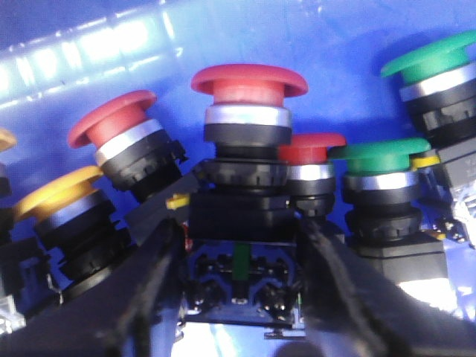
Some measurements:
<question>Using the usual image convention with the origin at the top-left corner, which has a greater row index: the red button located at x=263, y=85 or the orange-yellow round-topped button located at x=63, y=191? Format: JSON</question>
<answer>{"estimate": "the orange-yellow round-topped button"}</answer>
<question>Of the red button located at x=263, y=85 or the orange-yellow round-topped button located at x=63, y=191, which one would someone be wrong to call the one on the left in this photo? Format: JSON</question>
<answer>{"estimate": "the red button"}</answer>
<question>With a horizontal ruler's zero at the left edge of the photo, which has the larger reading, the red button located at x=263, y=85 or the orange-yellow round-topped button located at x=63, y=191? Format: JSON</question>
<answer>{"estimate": "the red button"}</answer>
